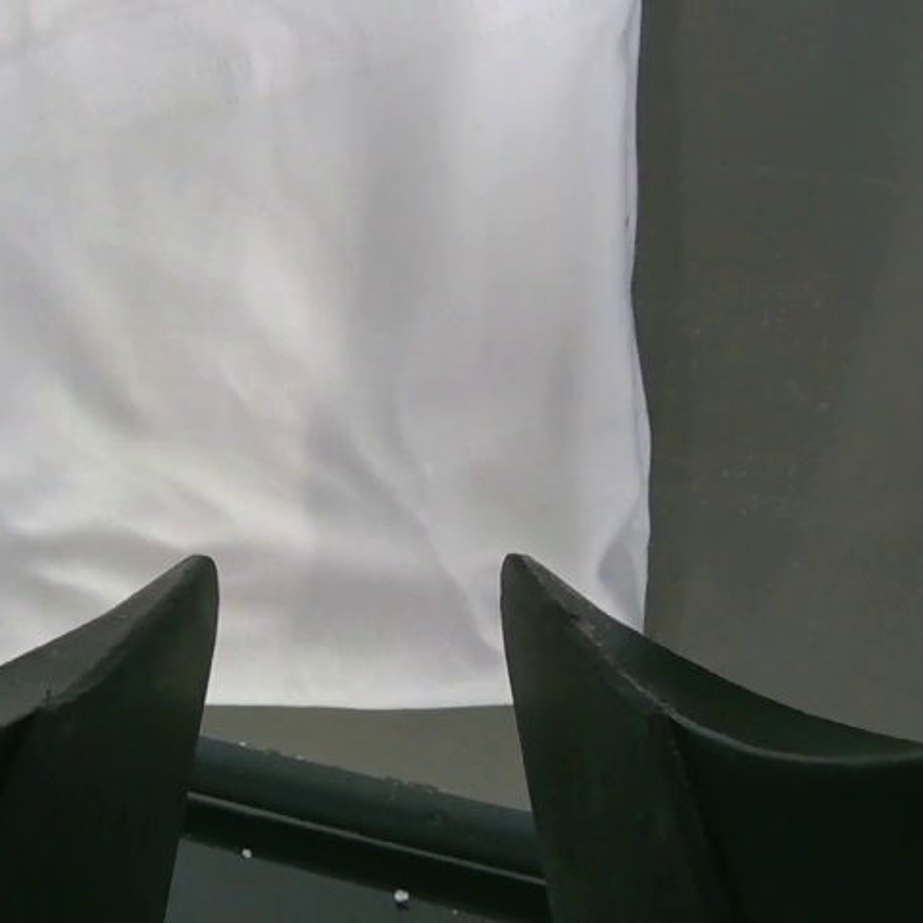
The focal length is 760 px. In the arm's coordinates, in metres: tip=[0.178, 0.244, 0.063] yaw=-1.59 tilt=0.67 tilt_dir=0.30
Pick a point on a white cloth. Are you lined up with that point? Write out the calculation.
White cloth: at (250, 283)
Going straight down, the gripper lands at: (407, 499)
Error right in the image ≈ -0.041 m
Error up in the image ≈ 0.055 m
Image right, in the arm's axes = (cos(yaw), sin(yaw)) = (cos(-1.59), sin(-1.59)) = (-0.019, -1.000)
Image up, in the arm's axes = (-sin(yaw), cos(yaw)) = (1.000, -0.019)
Move = error right · image right + error up · image up = -0.041 · (-0.019, -1.000) + 0.055 · (1.000, -0.019) = (0.056, 0.040) m
New position = tip + move = (0.178, 0.244) + (0.056, 0.040) = (0.234, 0.284) m
Length of the move = √(0.056² + 0.040²) = 0.069 m
Lined up (within 0.02 m)? 0.069 ≥ 0.02, so no
